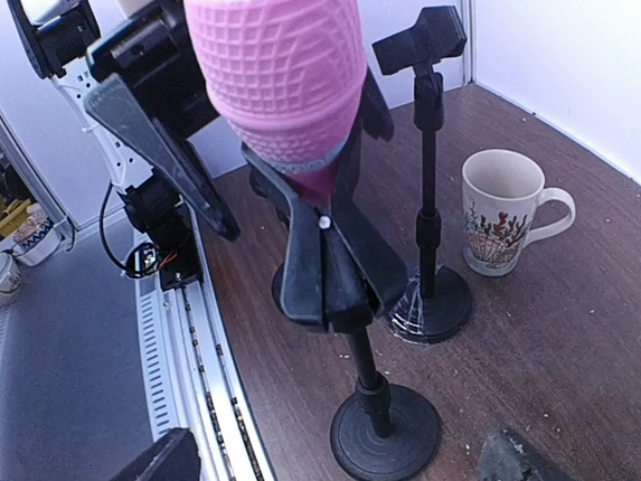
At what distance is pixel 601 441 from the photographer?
27.6 centimetres

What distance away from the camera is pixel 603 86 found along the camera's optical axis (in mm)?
515

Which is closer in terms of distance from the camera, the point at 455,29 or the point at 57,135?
the point at 455,29

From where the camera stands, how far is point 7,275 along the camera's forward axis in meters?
0.58

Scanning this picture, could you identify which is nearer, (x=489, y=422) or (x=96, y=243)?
(x=489, y=422)

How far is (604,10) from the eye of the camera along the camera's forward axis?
17.09 inches

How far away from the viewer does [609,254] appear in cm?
42.4

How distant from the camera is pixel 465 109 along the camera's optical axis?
2.446 ft

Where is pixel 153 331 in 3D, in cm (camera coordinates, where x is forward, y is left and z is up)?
(49.4, 23.7, -12.8)

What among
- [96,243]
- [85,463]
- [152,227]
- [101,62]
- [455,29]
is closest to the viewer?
[101,62]

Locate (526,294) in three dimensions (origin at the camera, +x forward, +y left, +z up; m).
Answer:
(0.419, -0.254, -0.066)

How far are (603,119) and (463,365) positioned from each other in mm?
546

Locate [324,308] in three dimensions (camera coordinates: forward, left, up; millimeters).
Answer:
(147, -2, -26)

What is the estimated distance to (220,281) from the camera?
53.7cm

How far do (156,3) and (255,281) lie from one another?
42.9 cm

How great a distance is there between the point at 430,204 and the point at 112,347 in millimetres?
472

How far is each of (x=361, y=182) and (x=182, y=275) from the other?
0.32 meters

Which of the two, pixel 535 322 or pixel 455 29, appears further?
pixel 535 322

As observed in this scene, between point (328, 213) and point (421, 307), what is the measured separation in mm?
308

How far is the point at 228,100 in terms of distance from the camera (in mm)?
92

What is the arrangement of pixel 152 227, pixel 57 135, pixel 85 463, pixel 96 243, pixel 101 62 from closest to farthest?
1. pixel 101 62
2. pixel 85 463
3. pixel 152 227
4. pixel 57 135
5. pixel 96 243

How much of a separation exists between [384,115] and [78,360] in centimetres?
56.6

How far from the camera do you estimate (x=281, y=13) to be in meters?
0.07
